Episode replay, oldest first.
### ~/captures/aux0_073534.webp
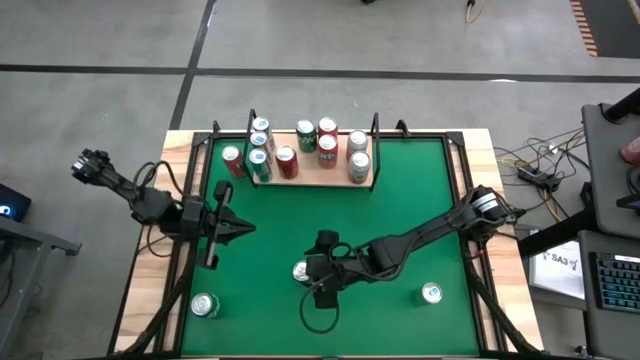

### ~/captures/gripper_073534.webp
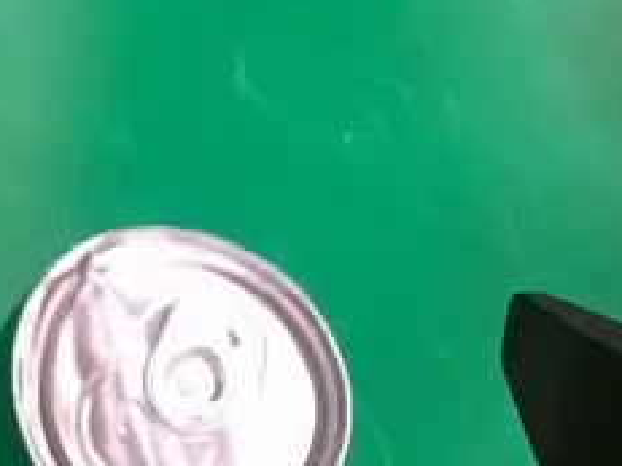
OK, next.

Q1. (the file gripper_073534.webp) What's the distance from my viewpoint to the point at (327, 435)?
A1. 0.142 m.

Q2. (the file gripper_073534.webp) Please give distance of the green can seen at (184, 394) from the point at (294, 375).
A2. 0.019 m.

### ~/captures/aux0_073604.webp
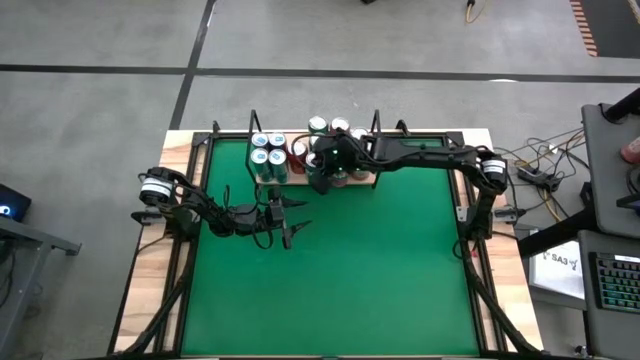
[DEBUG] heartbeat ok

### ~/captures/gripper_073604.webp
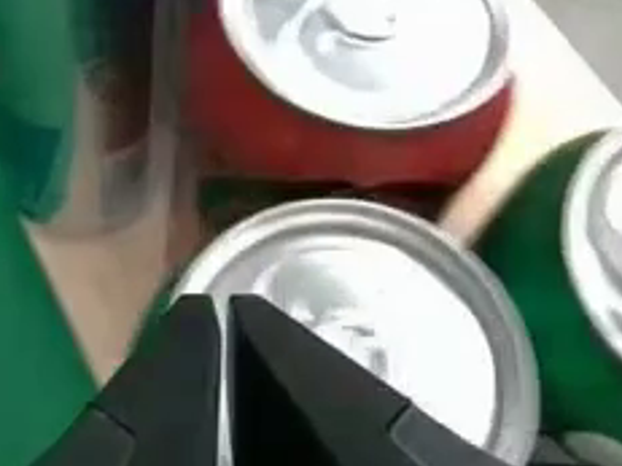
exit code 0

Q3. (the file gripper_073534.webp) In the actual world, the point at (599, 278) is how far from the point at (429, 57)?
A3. 0.102 m.

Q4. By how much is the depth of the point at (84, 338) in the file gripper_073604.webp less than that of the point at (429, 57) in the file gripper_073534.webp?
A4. 0.100 m.

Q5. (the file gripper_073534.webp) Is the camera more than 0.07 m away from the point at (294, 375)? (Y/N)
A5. Y.

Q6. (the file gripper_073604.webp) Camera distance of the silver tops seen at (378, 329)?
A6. 0.131 m.

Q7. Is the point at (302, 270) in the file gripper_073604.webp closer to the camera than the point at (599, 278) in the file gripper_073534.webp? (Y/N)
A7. Y.

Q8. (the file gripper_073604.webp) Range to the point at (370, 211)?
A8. 0.137 m.

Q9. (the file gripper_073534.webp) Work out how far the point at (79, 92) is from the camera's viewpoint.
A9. 0.298 m.

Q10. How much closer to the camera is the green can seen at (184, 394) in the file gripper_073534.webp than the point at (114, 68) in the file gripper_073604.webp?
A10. 0.056 m.

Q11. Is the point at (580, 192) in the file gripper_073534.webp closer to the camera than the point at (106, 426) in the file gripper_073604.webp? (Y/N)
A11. N.

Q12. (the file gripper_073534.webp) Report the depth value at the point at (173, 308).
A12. 0.139 m.

